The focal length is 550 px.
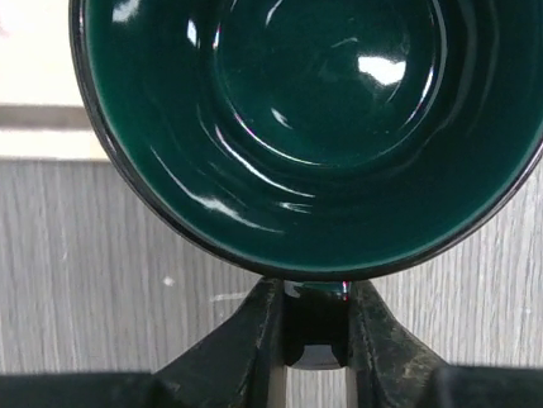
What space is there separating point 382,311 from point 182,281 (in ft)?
0.390

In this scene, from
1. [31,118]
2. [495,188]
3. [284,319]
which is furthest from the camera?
[31,118]

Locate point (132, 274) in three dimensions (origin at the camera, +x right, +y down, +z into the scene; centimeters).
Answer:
(-5.3, 2.7, 21.7)

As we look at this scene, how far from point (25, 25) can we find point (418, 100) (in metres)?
0.149

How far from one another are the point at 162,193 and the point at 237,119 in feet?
0.117

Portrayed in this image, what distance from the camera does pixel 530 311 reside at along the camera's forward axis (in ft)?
0.661

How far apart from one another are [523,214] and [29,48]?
191 mm

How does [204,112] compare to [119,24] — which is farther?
[204,112]

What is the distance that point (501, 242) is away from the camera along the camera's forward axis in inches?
7.82

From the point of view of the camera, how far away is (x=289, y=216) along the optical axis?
0.121 meters

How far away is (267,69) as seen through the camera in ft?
0.435

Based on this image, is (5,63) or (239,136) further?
(5,63)

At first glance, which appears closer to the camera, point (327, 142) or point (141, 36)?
point (141, 36)

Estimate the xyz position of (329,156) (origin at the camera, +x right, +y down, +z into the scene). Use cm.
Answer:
(1.5, -1.2, 13.6)

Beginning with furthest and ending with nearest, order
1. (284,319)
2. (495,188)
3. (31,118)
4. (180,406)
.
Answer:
(31,118) → (284,319) → (495,188) → (180,406)

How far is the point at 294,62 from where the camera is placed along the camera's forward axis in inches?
5.22

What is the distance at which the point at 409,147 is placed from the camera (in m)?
0.130

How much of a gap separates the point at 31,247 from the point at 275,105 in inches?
5.26

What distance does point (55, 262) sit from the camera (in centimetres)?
22.0

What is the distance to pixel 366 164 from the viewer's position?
0.135m

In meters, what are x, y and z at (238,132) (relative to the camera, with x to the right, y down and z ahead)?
(-0.008, -0.017, 0.133)

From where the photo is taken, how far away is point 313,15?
0.131 metres
